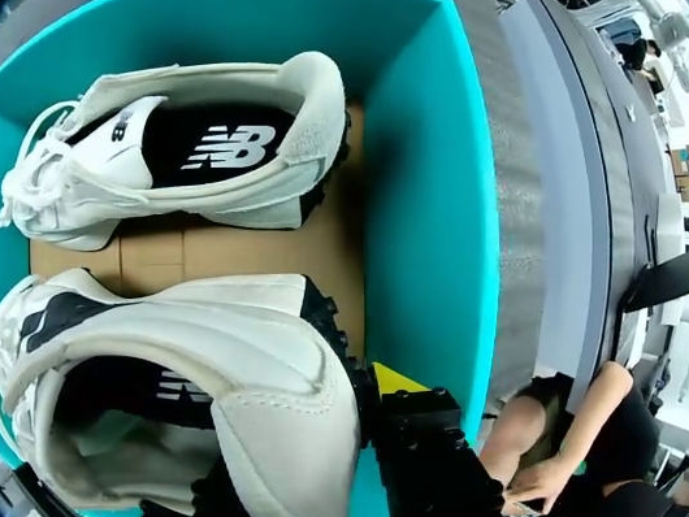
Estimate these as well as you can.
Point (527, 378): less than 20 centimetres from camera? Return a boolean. False
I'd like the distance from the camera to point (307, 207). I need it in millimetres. 190 millimetres, roughly.
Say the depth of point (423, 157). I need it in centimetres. It's about 13.1 centimetres away.
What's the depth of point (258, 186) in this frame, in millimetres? Looks like 115 millimetres.
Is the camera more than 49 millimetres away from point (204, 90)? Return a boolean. True
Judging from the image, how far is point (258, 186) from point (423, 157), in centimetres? My estimate is 8.3 centimetres.
